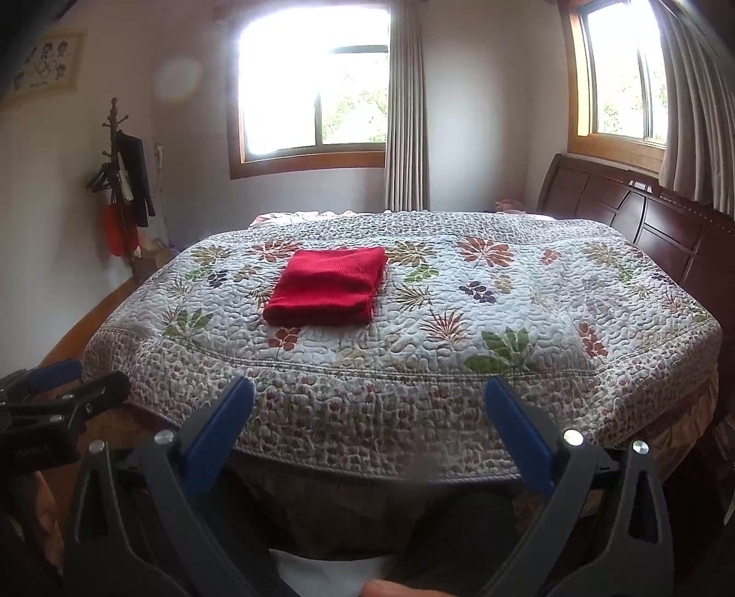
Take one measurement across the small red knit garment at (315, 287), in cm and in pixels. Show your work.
Actual size ≈ 21.5 cm
Edges: (274, 288), (378, 286)
Size in pixels = √((378 − 274)² + (288 − 286)²) = 104 px
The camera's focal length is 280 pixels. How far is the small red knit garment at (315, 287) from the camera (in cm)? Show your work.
Depth = focal length × actual size / size in pixels = 280 × 21.5 / 104 = 57.9 cm
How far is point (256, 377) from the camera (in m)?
0.419
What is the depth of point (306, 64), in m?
1.747
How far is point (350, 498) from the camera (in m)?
0.388
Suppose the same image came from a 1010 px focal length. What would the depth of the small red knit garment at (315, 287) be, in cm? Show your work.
Depth = focal length × actual size / size in pixels = 1010 × 21.5 / 104 = 208.8 cm
